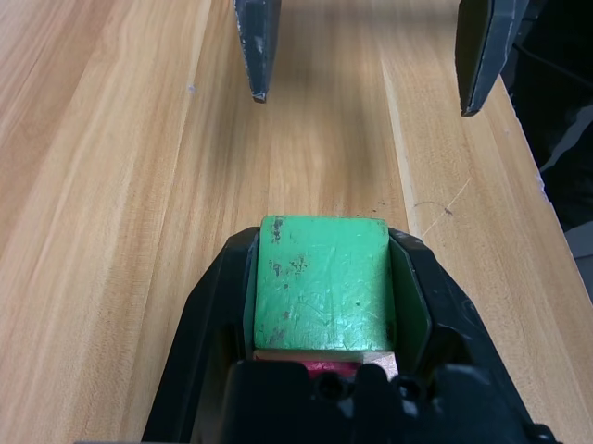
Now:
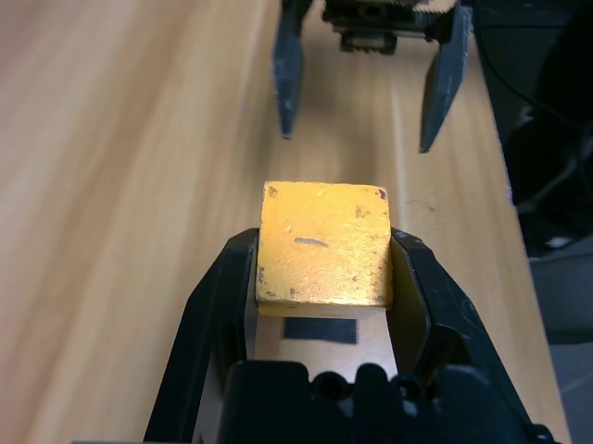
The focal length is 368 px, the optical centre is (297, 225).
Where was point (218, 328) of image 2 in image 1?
on the gripper
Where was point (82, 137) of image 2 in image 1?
out of view
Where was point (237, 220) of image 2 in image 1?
[189, 240]
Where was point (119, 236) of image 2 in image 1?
[16, 273]
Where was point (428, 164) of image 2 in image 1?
[437, 153]
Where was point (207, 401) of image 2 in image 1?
on the gripper
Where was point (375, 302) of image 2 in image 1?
moved
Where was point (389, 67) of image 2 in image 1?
[375, 29]
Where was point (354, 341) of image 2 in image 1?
hidden
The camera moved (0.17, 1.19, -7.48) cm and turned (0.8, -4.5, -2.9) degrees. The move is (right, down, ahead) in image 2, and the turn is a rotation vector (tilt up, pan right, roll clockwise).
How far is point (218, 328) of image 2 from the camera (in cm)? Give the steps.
Match in image 1: it moves with the camera, so can't triangulate
Estimated depth ≈ 7.6 cm
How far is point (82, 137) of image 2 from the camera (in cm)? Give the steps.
Match in image 1: out of view, so can't triangulate
Estimated depth ≈ 31.8 cm
